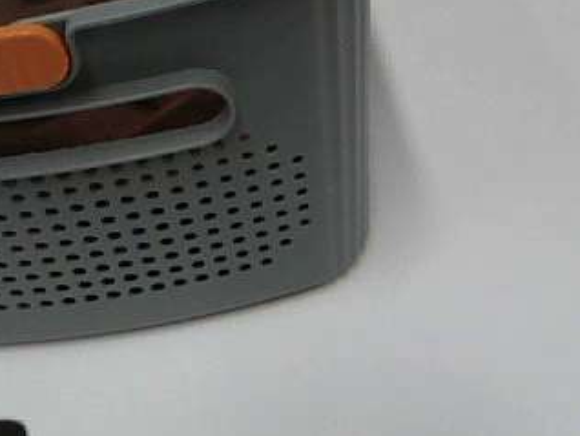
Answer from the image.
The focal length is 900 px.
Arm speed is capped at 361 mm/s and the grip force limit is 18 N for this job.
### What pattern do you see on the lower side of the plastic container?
It has rows of small dark holes.

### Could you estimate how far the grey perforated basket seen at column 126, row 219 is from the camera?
37.9 centimeters.

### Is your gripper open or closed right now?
Can't tell; the gripper isn't clearly visible.

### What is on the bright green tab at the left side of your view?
The tab is orange, not green.

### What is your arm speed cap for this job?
361 mm/s

